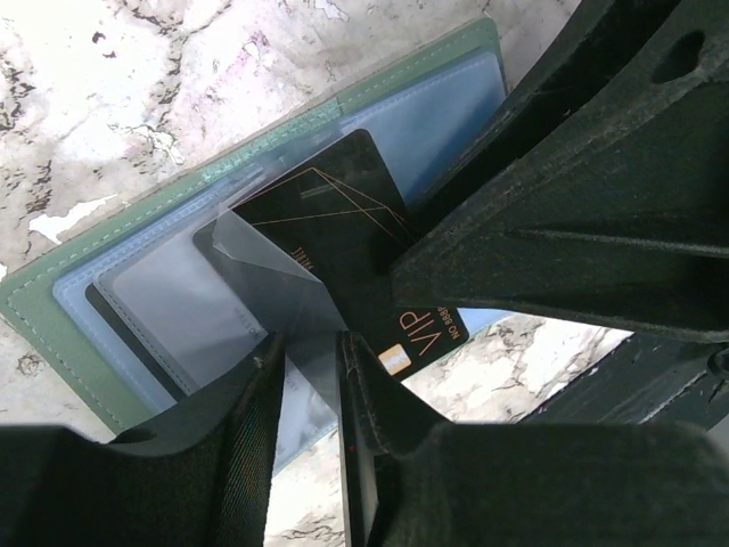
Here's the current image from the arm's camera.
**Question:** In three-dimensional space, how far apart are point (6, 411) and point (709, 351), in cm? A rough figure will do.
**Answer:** 35cm.

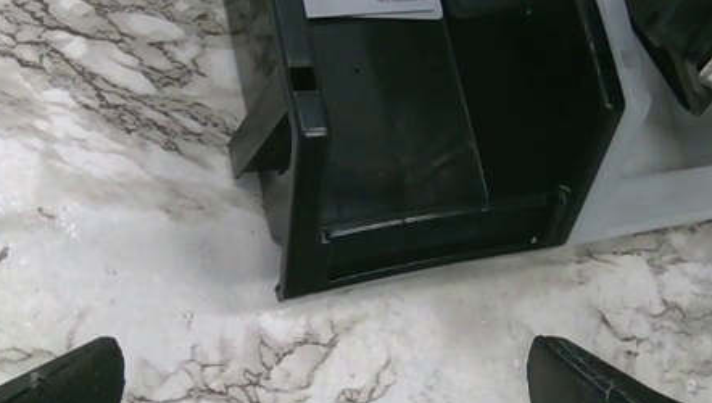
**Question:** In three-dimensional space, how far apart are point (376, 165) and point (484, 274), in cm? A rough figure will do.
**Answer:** 7cm.

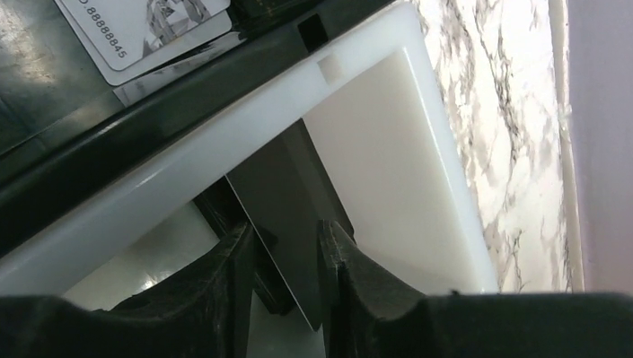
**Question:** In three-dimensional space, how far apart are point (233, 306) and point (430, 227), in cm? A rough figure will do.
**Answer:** 8cm.

